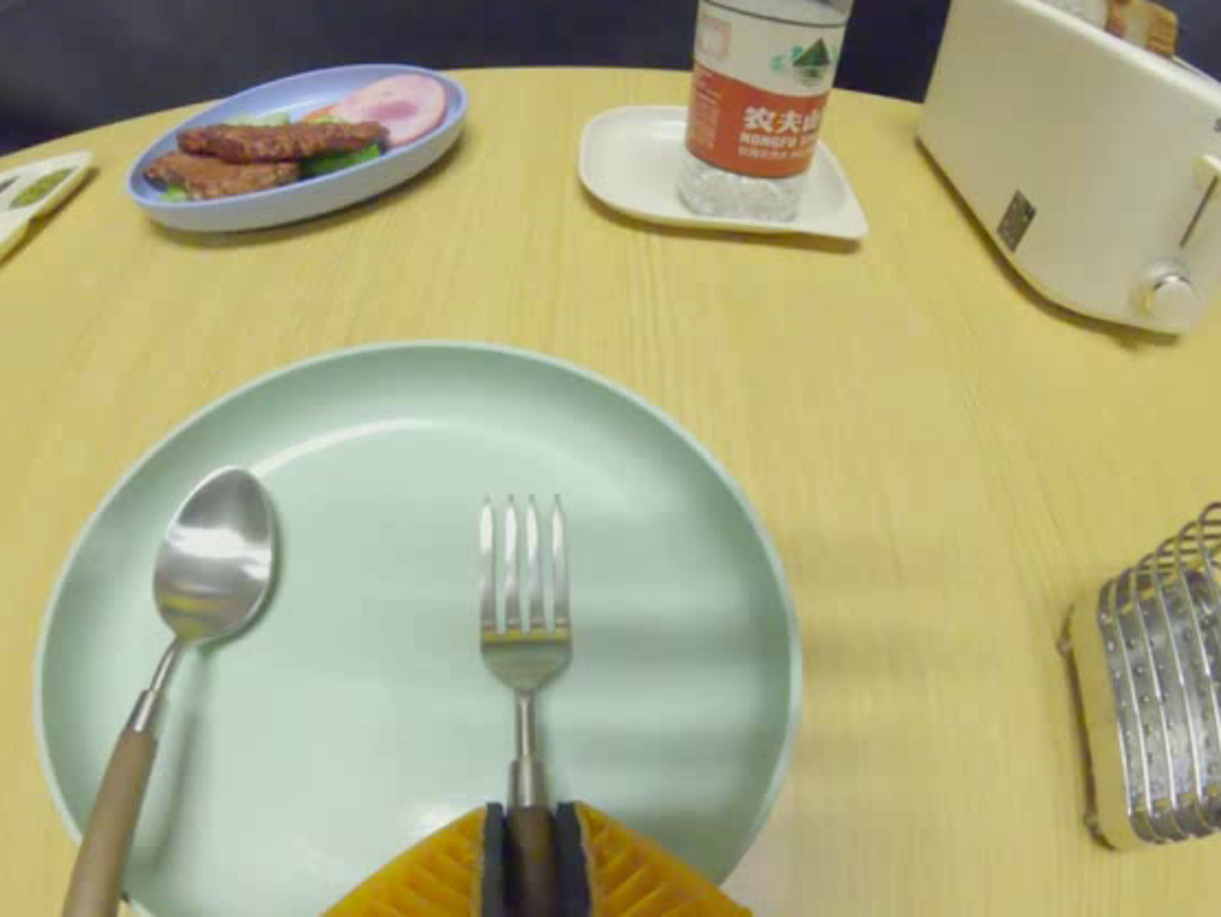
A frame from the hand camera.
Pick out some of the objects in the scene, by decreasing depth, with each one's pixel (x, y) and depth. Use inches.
- blue oval plate: [296, 93]; 15.7 in
- white square plate: [631, 159]; 13.8 in

